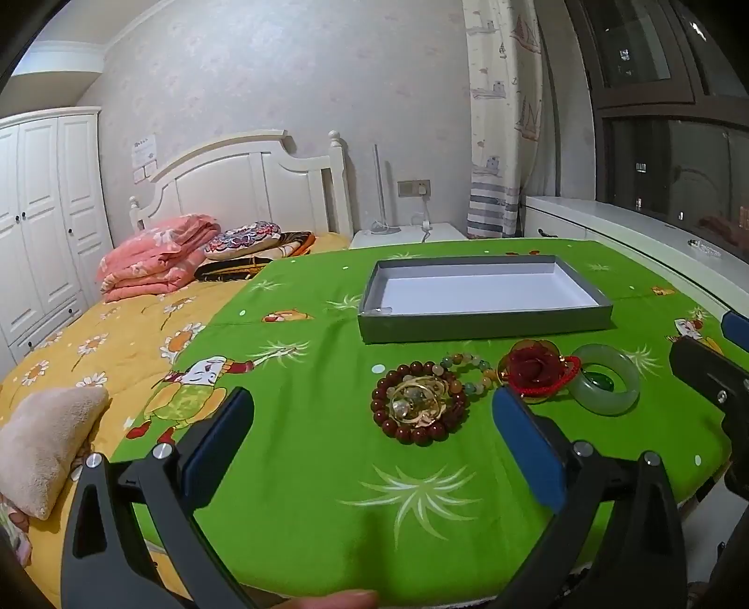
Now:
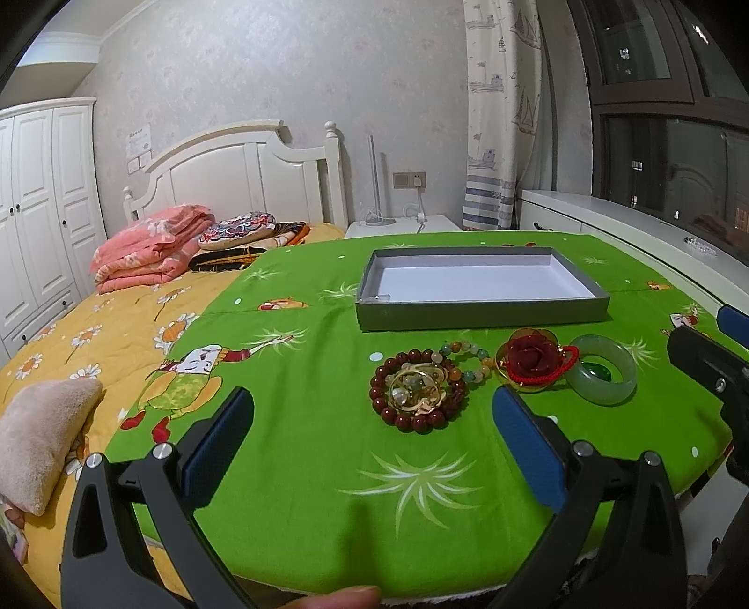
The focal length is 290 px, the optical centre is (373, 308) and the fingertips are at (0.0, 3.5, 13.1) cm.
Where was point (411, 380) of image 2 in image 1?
[412, 392]
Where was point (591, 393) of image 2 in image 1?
[594, 403]
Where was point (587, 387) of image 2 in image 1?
[589, 397]
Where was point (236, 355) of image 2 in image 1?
[240, 367]
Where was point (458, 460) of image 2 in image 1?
[458, 472]
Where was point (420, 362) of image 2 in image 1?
[421, 375]
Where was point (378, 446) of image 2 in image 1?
[379, 458]
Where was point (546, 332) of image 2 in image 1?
[547, 343]
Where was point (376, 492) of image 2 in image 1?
[376, 503]
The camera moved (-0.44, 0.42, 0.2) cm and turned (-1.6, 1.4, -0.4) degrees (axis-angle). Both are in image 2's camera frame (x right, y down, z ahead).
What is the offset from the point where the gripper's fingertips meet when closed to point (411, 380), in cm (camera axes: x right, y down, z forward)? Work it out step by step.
In image 1: (412, 392)
Lens distortion: small
With the camera's turn undone = (412, 392) rotated by (1.6, -1.4, 0.4) degrees = (404, 383)
Disparity in x = 404 - 411 = -7 px, too small to triangulate
Depth ≈ 21.3 cm
Right of the camera ≈ 2.9 cm
Down from the camera ≈ 5.4 cm
Offset = (right, down, depth) - fingertips = (2.9, 5.4, 21.3) - (0.0, 3.5, 13.1) = (2.9, 1.9, 8.2) cm
Is that point where the fingertips would close? no
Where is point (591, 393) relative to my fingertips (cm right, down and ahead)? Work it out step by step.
In image 1: (594, 403)
Lens distortion: too large to triangulate
Depth ≈ 17.1 cm
Right of the camera ≈ 17.0 cm
Down from the camera ≈ 6.6 cm
Offset = (right, down, depth) - fingertips = (17.0, 6.6, 17.1) - (0.0, 3.5, 13.1) = (17.0, 3.1, 4.0) cm
Is that point where the fingertips would close? no
